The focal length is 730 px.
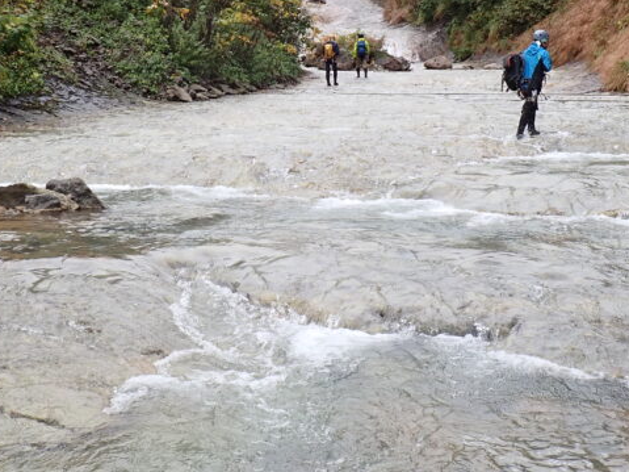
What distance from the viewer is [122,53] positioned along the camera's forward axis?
1652 centimetres

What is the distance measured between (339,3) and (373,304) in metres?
51.4

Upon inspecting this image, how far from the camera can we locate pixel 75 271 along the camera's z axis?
5314 mm

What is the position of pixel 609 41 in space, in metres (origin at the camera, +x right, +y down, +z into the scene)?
(8.76, -5.88, 22.37)

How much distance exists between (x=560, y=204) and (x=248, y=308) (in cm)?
387

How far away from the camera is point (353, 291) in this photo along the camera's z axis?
5.12 meters

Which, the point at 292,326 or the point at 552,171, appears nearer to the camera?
the point at 292,326

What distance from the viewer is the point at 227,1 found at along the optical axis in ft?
69.5

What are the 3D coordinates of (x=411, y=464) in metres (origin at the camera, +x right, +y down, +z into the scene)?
(0.38, 0.92, 3.24)

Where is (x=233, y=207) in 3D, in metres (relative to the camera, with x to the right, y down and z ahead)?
(-0.89, -0.33, 7.85)

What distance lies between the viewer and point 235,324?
4749 millimetres

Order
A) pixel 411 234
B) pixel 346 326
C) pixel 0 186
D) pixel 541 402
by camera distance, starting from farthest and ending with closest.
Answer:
1. pixel 0 186
2. pixel 411 234
3. pixel 346 326
4. pixel 541 402

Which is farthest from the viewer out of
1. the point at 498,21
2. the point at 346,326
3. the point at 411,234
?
the point at 498,21

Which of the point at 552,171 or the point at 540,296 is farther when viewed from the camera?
the point at 552,171

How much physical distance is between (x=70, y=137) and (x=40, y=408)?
8704 mm

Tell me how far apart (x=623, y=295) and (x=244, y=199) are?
172 inches

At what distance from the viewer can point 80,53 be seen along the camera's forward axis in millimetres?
15527

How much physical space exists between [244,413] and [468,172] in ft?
19.1

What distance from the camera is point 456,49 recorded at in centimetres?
3590

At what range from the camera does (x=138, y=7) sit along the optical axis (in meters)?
17.9

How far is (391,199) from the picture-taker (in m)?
8.15

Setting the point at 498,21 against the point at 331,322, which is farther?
the point at 498,21

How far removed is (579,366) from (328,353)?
52.3 inches
